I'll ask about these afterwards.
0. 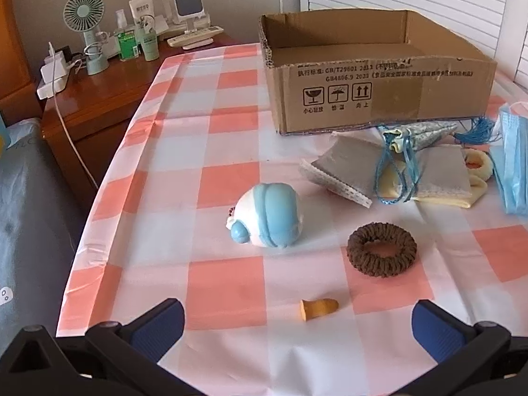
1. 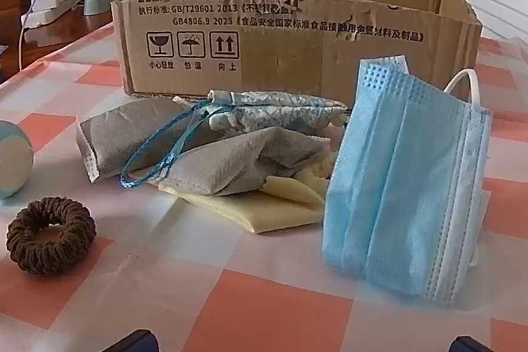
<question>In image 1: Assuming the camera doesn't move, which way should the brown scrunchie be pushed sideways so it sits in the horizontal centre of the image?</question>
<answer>right</answer>
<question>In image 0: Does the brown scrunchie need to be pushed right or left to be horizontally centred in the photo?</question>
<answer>left</answer>
